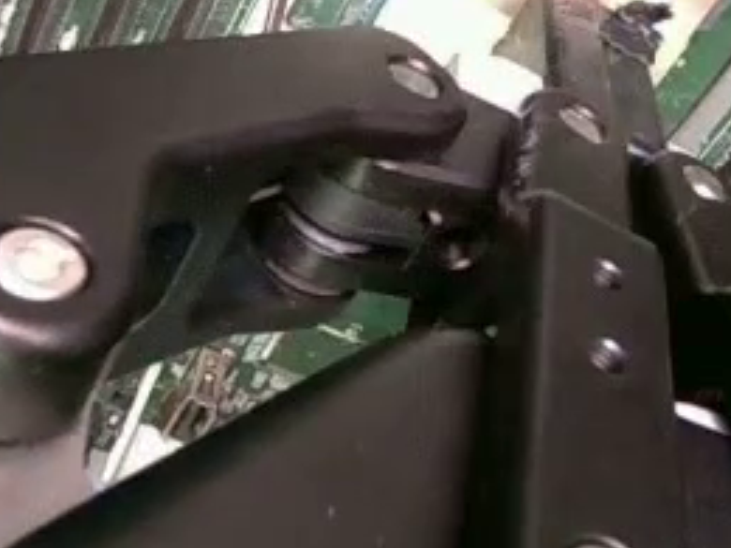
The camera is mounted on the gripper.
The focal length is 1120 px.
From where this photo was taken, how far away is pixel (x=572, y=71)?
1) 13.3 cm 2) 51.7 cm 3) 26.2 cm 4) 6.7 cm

1) 13.3 cm

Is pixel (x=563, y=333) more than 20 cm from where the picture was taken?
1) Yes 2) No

2) No

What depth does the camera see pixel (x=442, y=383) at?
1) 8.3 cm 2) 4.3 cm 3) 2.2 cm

1) 8.3 cm

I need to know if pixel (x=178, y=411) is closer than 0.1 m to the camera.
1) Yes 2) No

2) No

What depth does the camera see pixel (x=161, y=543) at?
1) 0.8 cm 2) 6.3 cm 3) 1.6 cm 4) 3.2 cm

2) 6.3 cm

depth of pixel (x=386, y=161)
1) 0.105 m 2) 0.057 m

1) 0.105 m

